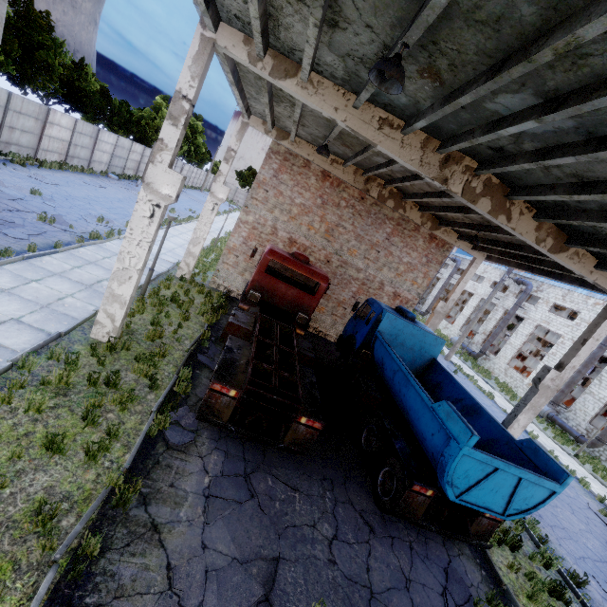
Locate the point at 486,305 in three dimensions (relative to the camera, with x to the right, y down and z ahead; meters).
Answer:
(15.95, 0.21, 26.52)

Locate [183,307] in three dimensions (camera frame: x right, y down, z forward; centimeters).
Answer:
(-467, 17, 1182)

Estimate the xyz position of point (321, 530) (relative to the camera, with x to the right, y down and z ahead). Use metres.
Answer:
(0.38, 4.71, 6.29)

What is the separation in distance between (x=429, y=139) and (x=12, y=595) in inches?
408

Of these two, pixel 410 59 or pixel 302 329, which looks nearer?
pixel 410 59

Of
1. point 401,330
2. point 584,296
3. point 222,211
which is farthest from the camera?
point 222,211

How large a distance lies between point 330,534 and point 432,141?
29.6 ft

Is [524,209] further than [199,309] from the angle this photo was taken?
No

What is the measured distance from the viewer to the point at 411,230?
1563 cm

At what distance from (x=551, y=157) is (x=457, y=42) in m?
2.81

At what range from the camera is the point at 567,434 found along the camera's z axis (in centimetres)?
2316

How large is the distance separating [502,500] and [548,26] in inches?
322

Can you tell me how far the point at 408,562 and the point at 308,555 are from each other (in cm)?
254

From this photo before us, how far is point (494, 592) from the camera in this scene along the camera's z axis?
21.6 feet

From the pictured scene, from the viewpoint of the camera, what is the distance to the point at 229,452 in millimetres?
6875

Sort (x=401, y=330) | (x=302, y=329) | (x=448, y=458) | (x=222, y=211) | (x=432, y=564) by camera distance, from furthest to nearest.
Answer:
1. (x=222, y=211)
2. (x=302, y=329)
3. (x=401, y=330)
4. (x=432, y=564)
5. (x=448, y=458)

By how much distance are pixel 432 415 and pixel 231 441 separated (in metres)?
4.81

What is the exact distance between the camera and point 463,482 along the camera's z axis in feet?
20.8

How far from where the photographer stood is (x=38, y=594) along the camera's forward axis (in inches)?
141

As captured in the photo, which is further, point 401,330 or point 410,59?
point 401,330

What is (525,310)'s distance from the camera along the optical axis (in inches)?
1288

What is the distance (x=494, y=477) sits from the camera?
6.36 metres

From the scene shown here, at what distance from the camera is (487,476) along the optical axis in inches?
248
